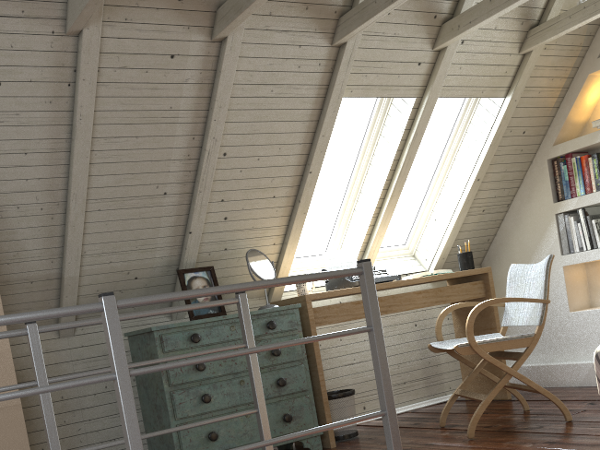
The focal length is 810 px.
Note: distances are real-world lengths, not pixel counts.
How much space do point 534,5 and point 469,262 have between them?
142 centimetres

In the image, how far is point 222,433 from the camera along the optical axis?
3.74 metres

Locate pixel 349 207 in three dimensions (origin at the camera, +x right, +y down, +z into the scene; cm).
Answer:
(29, -10, 482)

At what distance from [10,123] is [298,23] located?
127 cm

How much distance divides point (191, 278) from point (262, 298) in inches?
27.9

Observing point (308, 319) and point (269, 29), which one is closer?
point (269, 29)

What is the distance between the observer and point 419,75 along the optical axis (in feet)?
13.9

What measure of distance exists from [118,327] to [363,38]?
237 centimetres

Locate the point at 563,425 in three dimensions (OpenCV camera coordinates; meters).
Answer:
(1.22, 0.91, 3.62)

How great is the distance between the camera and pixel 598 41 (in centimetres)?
469

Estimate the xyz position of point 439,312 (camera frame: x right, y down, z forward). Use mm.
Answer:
(913, 566, 5287)

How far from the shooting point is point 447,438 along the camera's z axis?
379 centimetres

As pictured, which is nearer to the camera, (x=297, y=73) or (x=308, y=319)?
(x=297, y=73)

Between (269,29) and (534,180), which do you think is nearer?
(269,29)

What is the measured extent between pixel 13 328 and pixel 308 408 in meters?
1.48

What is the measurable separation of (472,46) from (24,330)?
2720mm

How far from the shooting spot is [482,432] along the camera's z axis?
381 centimetres

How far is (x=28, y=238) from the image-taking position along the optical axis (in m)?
3.64

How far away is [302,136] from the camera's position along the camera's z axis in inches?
161

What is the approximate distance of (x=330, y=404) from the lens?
4.24 metres

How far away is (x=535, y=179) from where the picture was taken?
511 cm

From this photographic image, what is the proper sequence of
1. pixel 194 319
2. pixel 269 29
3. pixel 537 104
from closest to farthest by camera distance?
pixel 269 29
pixel 194 319
pixel 537 104

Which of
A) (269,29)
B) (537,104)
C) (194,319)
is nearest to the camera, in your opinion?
(269,29)
